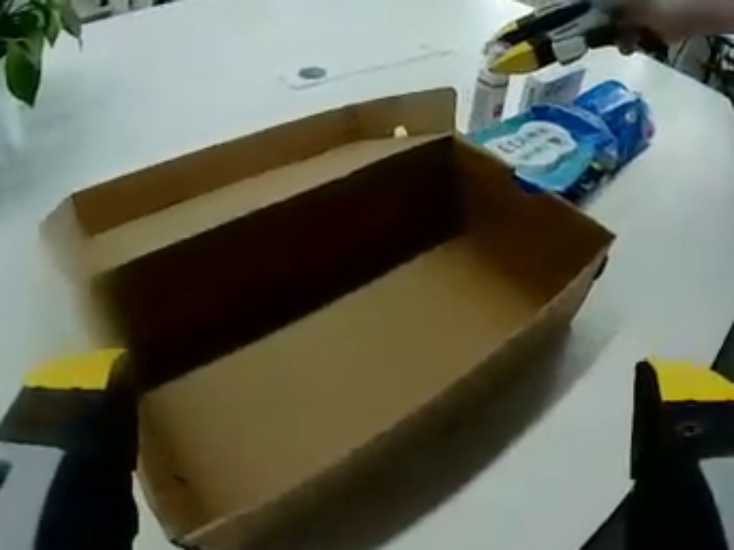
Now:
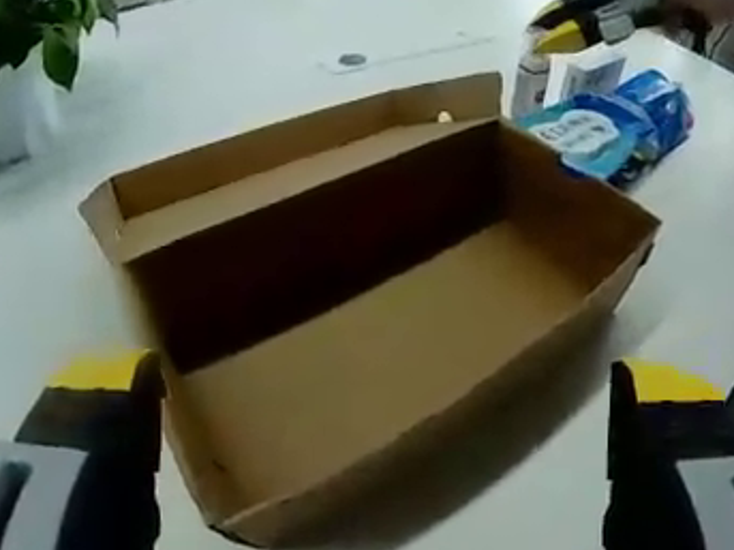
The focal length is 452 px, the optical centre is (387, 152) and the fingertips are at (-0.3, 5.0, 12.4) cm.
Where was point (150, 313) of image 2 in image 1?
[115, 330]
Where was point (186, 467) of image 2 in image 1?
[146, 482]
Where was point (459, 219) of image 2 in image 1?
[414, 234]
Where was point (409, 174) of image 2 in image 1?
[366, 189]
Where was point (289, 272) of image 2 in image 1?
[248, 289]
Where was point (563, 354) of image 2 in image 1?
[515, 368]
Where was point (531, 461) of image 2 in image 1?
[487, 474]
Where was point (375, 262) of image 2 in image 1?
[333, 277]
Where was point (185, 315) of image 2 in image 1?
[148, 332]
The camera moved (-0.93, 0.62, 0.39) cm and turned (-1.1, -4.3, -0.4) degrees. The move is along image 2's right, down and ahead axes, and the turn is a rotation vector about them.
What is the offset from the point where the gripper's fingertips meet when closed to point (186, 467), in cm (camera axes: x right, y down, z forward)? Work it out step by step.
In image 1: (146, 482)
Lens distortion: too large to triangulate
Depth ≈ 12.9 cm
Right of the camera ≈ -7.7 cm
Down from the camera ≈ 12.0 cm
Offset = (right, down, depth) - fingertips = (-7.7, 12.0, 12.9) - (-0.3, 5.0, 12.4) = (-7.4, 7.0, 0.5) cm
Would closing now pinch that exact spot? no
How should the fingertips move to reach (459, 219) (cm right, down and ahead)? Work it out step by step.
In image 1: (414, 234)
Lens distortion: too large to triangulate
Depth ≈ 36.2 cm
Right of the camera = (x - centre x) * depth / focal length = (459 - 387) * 36.2 / 452 = 5.8 cm
Down from the camera = (y - centre y) * depth / focal length = (219 - 152) * 36.2 / 452 = 5.4 cm
Offset = (right, down, depth) - fingertips = (5.8, 5.4, 36.2) - (-0.3, 5.0, 12.4) = (6.1, 0.4, 23.8) cm
Would closing now pinch that exact spot? no
